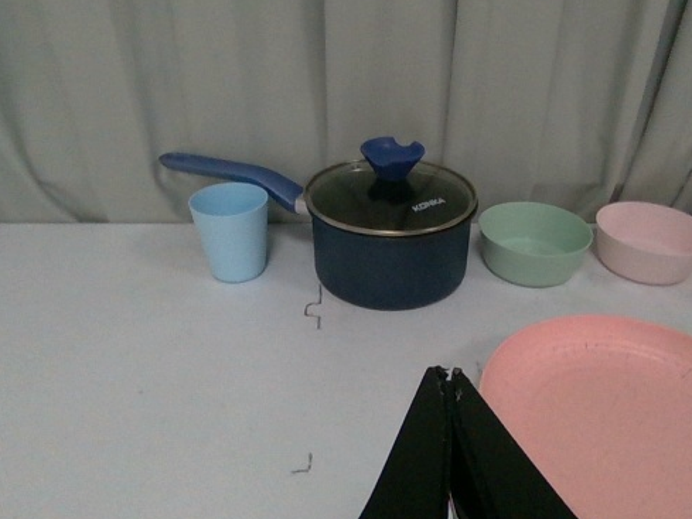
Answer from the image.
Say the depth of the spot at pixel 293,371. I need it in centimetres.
47.6 centimetres.

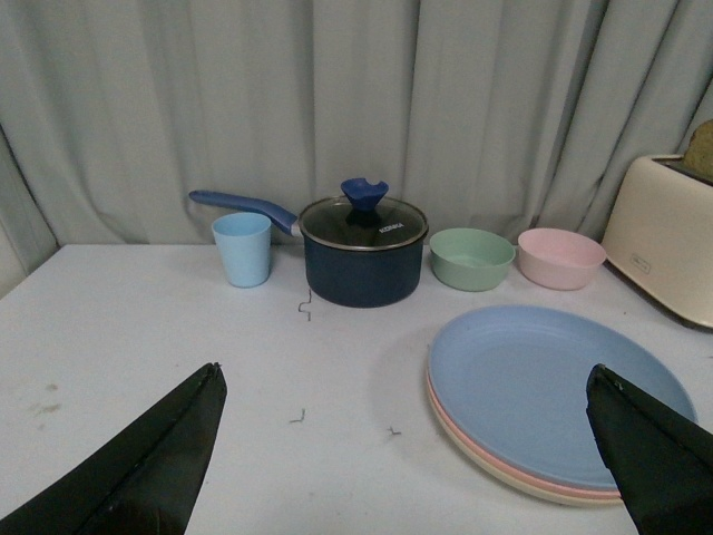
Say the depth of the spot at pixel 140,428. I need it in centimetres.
7.6 centimetres.

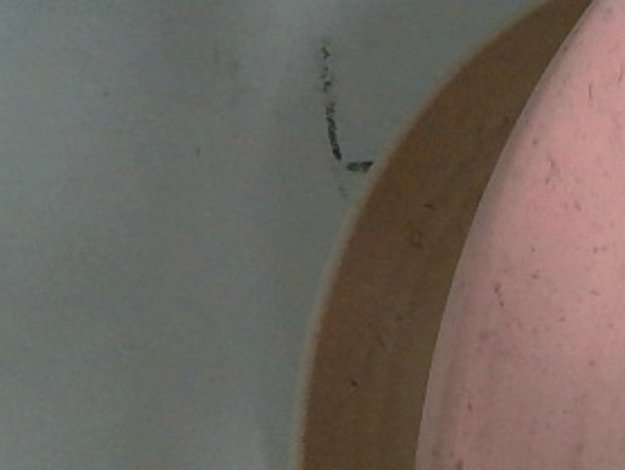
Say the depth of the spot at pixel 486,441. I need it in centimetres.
11.8 centimetres.

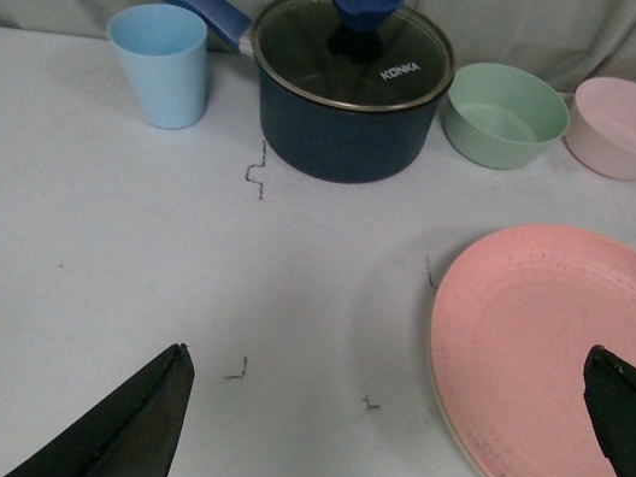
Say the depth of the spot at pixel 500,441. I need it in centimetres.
28.7 centimetres.

